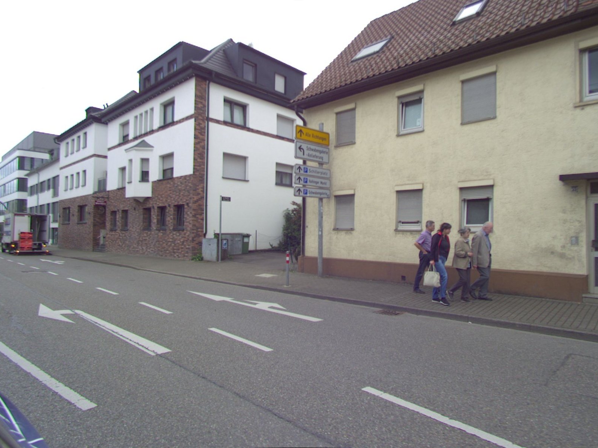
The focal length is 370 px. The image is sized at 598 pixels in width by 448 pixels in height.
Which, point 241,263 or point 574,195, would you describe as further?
point 241,263

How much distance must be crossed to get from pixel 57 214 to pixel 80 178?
1207cm

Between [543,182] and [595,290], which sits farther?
[543,182]

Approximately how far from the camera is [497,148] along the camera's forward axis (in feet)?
29.5

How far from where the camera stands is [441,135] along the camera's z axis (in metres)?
9.98

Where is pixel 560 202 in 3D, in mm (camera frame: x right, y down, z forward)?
(5700, -460, 8099)

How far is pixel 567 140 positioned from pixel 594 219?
5.63 feet

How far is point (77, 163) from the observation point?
31.2 metres

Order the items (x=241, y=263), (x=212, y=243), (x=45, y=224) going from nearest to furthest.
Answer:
(x=241, y=263), (x=212, y=243), (x=45, y=224)

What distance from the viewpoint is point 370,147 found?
452 inches

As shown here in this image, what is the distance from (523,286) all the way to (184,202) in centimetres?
1530

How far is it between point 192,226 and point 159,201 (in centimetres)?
383

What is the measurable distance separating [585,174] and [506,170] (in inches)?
60.6

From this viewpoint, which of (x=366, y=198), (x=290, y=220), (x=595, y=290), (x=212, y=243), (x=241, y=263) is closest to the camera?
(x=595, y=290)

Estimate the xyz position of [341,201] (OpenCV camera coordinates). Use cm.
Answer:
(140, -72, 1224)

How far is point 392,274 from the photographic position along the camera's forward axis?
10766 mm

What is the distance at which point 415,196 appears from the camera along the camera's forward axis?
10.5 metres

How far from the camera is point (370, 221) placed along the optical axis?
37.3ft

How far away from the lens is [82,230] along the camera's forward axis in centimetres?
2978

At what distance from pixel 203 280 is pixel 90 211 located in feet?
70.8

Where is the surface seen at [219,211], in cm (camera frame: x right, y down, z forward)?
(-418, -64, 1956)

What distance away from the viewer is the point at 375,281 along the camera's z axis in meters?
10.6

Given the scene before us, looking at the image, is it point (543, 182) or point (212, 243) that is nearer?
point (543, 182)
